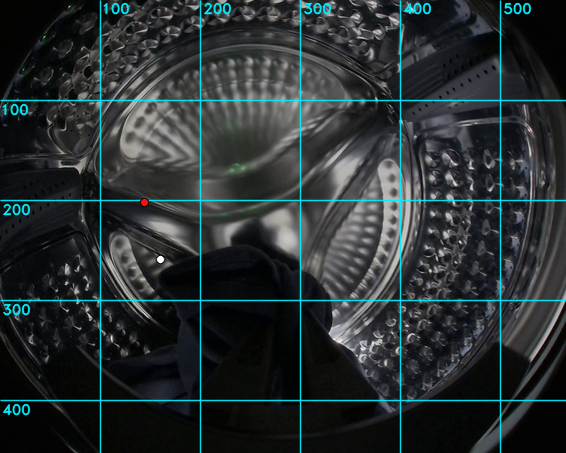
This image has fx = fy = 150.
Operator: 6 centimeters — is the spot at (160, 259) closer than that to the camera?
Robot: no
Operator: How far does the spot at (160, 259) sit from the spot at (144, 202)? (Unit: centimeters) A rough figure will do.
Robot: approximately 7 centimeters
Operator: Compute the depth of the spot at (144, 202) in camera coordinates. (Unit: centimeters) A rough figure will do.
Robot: approximately 13 centimeters
